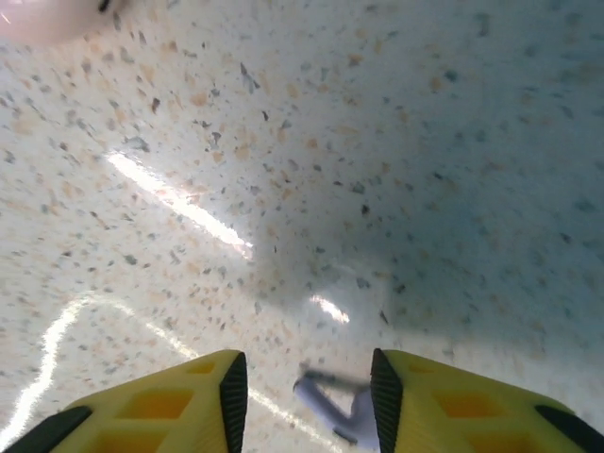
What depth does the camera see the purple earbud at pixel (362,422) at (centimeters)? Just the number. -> 11.5
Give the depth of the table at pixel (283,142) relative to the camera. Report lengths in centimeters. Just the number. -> 9.1
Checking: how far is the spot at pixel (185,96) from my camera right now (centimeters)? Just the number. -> 9.2
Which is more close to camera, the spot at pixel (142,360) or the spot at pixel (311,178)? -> spot at pixel (311,178)
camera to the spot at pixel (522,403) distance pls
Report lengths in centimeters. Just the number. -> 6.2
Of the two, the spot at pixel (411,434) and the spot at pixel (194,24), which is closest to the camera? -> spot at pixel (411,434)
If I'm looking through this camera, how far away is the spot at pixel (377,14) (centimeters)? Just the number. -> 7.7
